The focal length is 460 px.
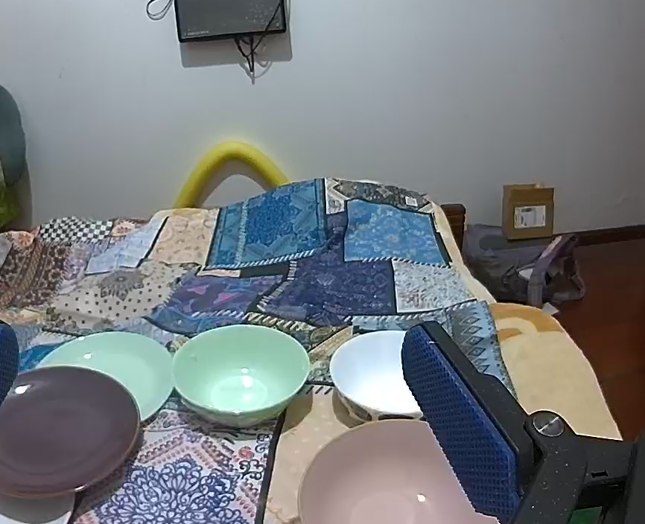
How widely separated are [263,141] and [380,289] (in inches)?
45.19

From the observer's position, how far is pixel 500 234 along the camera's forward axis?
169.3cm

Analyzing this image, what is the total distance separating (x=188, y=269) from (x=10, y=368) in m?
0.83

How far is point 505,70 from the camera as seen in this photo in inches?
65.01

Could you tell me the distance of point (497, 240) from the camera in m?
1.67

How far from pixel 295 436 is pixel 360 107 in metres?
1.47

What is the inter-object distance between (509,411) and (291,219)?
900mm

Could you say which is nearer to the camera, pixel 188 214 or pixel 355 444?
pixel 355 444

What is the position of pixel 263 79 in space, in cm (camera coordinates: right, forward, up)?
(-20.4, 161.2, 67.7)

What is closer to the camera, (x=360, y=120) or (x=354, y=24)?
(x=354, y=24)

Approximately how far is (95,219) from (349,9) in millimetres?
1364

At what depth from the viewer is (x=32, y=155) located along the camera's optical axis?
165.7 cm

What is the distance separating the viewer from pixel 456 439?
3.85 inches

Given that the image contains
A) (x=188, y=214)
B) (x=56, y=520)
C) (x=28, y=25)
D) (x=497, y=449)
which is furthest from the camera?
(x=28, y=25)

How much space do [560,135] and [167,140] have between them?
1.68 meters

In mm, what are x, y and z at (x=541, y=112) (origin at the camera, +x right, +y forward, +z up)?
(965, 1739, 578)

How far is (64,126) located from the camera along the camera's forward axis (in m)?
1.62

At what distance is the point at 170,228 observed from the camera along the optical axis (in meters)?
1.04

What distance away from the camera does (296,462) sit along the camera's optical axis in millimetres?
399

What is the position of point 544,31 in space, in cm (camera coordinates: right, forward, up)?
(98.2, 158.8, 88.1)

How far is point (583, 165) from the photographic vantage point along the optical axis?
1857mm

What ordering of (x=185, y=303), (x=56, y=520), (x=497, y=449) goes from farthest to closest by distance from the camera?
(x=185, y=303) → (x=56, y=520) → (x=497, y=449)

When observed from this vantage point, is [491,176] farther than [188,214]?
Yes
